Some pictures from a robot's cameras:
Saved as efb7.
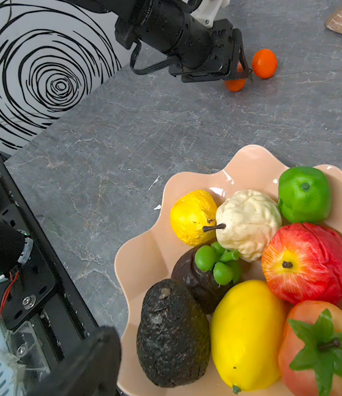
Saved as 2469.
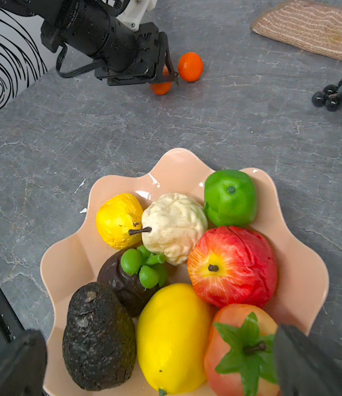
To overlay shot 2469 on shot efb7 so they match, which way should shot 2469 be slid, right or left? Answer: right
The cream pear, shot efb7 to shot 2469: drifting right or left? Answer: left
